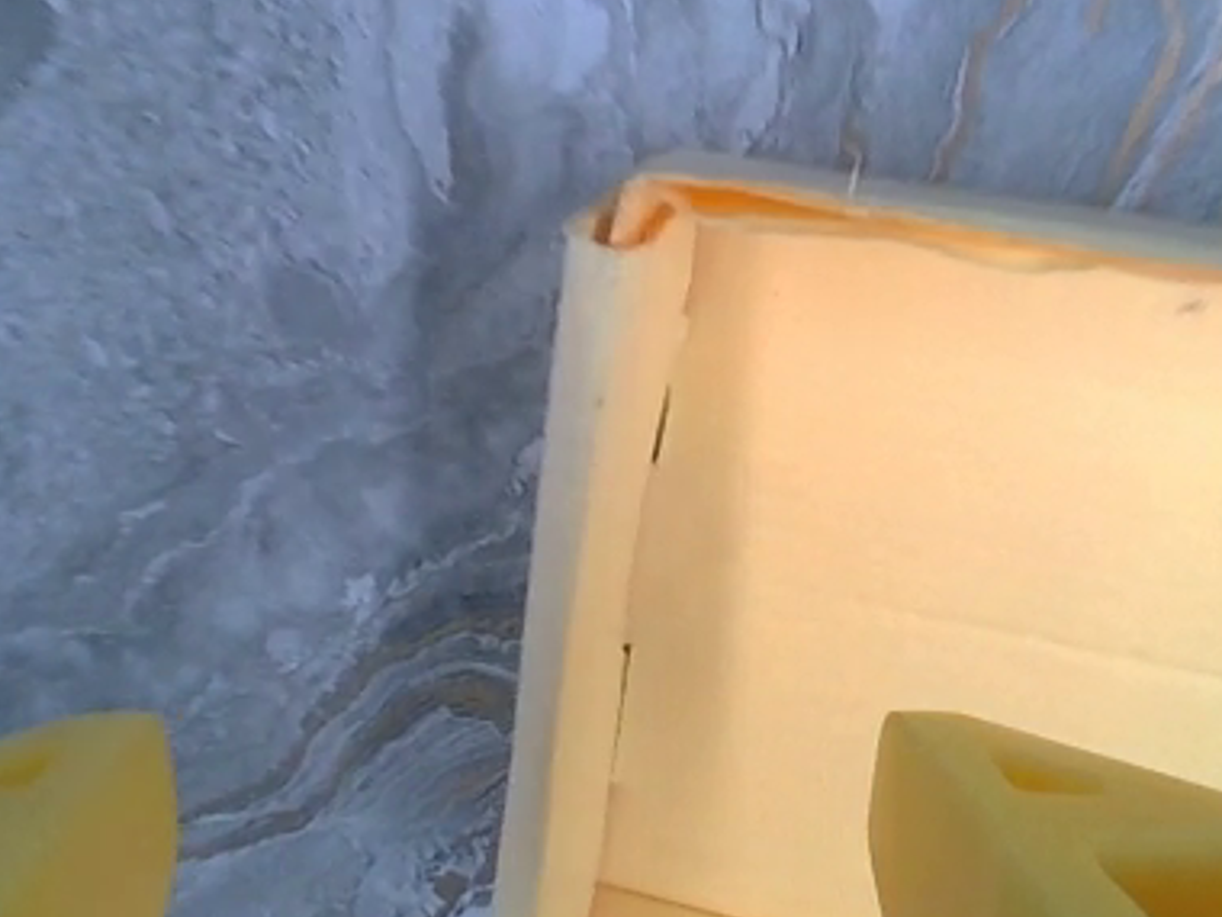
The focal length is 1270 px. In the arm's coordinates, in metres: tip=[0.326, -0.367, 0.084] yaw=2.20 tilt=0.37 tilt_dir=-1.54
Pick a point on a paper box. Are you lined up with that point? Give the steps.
Paper box: pixel (1066, 506)
Where the gripper would land: (683, 477)
Offset right in the image ≈ 0.043 m
Offset up in the image ≈ 0.001 m
Image right, in the arm's axes = (cos(yaw), sin(yaw)) = (cos(2.20), sin(2.20)) = (-0.589, 0.808)
Image up, in the arm's axes = (-sin(yaw), cos(yaw)) = (-0.808, -0.589)
Move = offset right · image right + offset up · image up = 0.043 · (-0.589, 0.808) + 0.001 · (-0.808, -0.589) = (-0.026, 0.034) m
New position = tip + move = (0.326, -0.367) + (-0.026, 0.034) = (0.300, -0.333) m
Distance to move = √((-0.026)² + 0.034²) = 0.043 m
Lined up (within 0.02 m)? 0.043 ≥ 0.02, so no
